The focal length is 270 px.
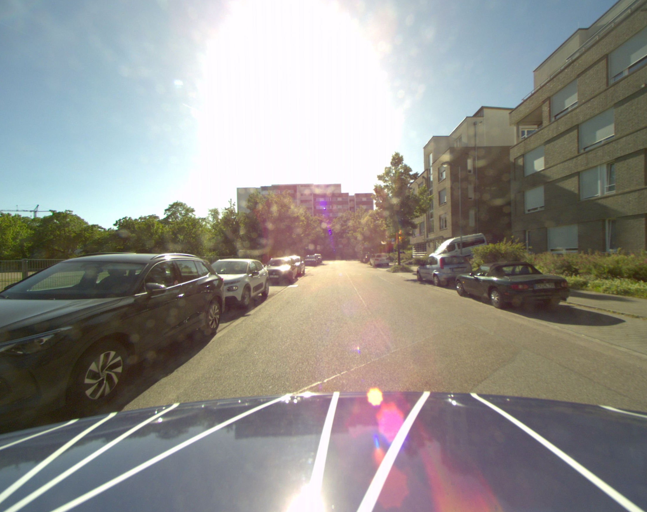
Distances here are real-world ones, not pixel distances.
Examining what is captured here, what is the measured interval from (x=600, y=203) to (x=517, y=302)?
13.6 meters

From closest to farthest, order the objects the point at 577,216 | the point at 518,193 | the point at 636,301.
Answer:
1. the point at 636,301
2. the point at 577,216
3. the point at 518,193

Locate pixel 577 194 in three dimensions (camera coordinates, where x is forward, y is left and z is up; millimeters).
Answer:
(15369, -15388, 3733)

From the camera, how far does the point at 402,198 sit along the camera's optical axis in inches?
812

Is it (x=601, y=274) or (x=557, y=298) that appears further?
(x=601, y=274)

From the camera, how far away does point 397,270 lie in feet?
72.0

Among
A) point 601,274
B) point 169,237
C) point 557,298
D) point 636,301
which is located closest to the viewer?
point 557,298

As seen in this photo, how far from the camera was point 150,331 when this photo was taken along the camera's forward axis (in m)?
3.71

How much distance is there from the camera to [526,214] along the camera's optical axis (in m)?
19.8

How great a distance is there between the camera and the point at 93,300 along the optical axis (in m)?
4.48

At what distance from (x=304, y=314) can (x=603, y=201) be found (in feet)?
57.8

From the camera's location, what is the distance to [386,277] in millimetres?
18306

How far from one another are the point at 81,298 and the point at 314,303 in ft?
19.9

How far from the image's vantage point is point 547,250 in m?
17.9

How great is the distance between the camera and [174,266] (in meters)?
4.89

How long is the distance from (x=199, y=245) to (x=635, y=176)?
175ft

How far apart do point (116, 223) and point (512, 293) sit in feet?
219

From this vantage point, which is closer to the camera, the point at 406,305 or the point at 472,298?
the point at 406,305

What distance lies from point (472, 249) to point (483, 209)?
807 cm

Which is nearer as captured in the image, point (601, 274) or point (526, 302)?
point (526, 302)

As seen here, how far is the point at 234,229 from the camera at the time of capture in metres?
55.7

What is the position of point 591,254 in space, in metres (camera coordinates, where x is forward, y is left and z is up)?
(14.54, -15.38, 0.09)

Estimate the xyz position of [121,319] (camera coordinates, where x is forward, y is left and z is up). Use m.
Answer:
(3.29, 2.39, -0.75)
